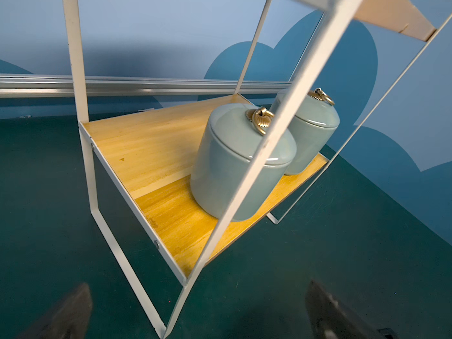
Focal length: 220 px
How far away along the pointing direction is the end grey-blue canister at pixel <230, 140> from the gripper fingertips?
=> That'd be 0.084 meters.
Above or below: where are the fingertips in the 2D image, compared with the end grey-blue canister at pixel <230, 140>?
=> In the 2D image, the fingertips are below the end grey-blue canister at pixel <230, 140>.
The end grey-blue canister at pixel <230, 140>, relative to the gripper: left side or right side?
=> Going by the photo, right.
